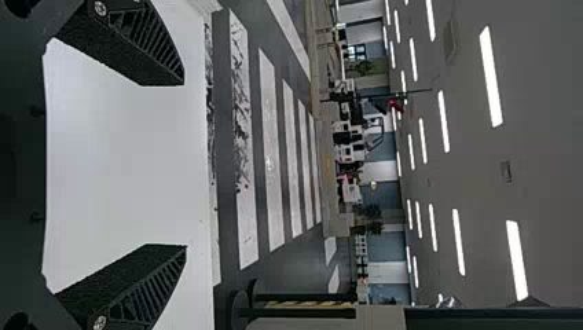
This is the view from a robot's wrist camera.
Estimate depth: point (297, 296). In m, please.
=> Depth: 2.54 m.
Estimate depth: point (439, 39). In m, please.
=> Depth: 5.90 m.
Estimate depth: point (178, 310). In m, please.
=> Depth: 0.47 m.
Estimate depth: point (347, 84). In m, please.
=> Depth: 9.36 m.
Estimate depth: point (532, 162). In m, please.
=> Depth: 3.01 m.
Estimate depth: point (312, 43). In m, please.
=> Depth: 6.81 m.
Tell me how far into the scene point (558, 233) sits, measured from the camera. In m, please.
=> Around 2.68 m.
